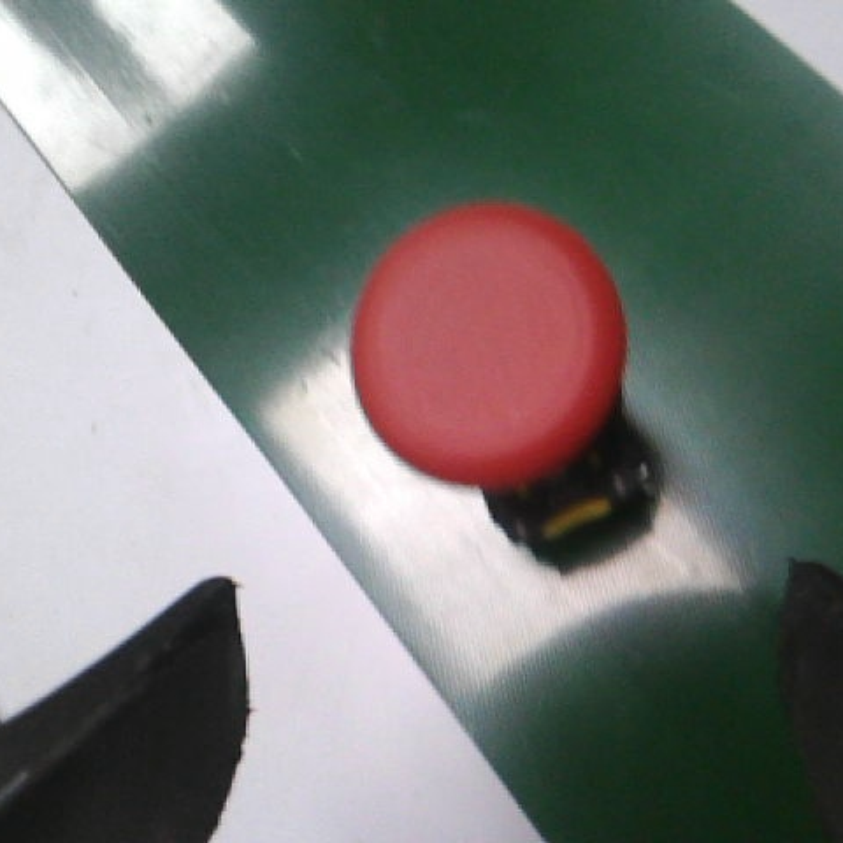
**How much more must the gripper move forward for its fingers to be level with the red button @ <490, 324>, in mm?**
10 mm

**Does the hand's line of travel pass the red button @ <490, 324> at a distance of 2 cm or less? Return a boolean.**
false

